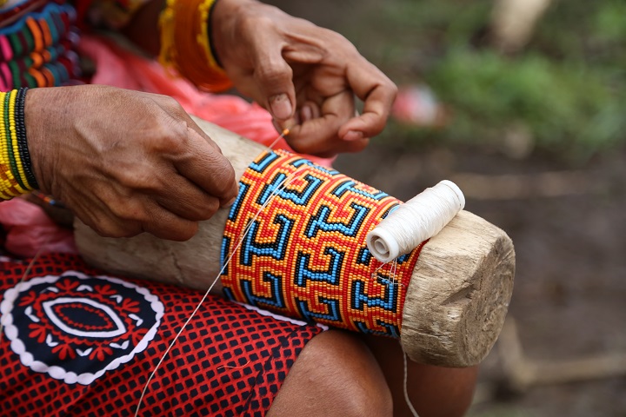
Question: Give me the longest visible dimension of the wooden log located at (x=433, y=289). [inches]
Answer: Probably 13 in.

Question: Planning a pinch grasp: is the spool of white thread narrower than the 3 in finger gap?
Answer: yes

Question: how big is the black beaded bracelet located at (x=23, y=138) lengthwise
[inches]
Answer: That's around 3 in.

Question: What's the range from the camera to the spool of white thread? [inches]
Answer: Maybe 31 in.

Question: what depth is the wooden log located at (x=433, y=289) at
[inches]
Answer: That's 32 in.

